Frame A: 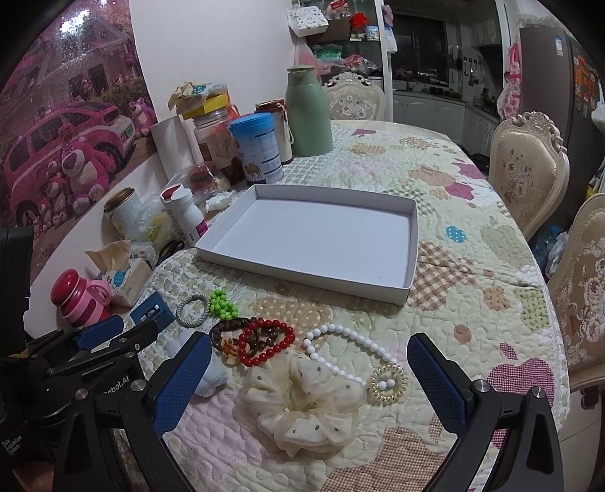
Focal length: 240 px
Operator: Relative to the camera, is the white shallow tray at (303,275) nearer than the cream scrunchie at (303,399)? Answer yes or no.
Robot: no
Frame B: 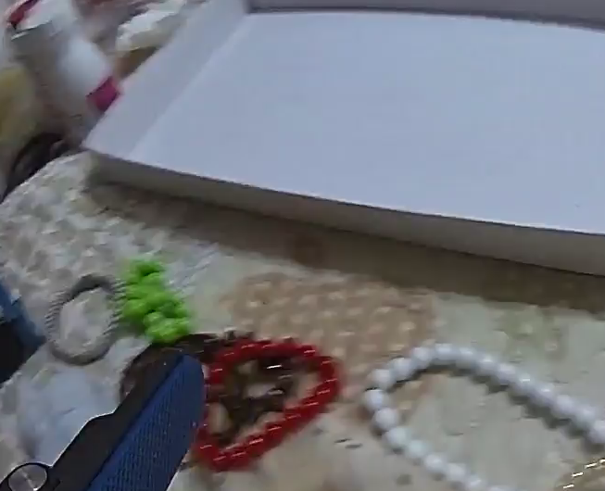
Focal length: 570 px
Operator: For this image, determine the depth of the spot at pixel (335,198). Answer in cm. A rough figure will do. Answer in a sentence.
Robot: It's about 26cm away.
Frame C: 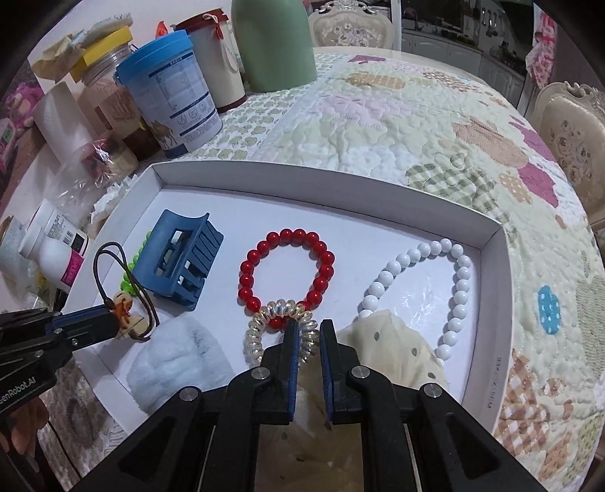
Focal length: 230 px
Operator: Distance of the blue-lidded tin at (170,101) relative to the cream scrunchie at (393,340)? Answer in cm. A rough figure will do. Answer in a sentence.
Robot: My estimate is 32cm.
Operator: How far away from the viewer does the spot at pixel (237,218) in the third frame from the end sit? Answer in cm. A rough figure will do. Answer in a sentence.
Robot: It's roughly 47cm from the lens.
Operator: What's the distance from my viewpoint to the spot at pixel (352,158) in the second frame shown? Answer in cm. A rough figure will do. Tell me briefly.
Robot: About 32cm.
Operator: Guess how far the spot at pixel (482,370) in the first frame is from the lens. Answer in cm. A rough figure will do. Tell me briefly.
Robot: Approximately 18cm.
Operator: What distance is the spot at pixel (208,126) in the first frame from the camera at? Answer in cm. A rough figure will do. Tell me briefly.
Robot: About 51cm.
